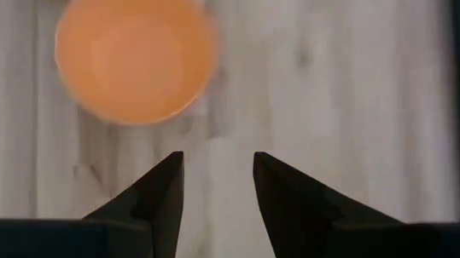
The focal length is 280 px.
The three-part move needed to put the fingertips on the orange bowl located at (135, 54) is 0.088 m to the left, 0.002 m up and 0.277 m forward.
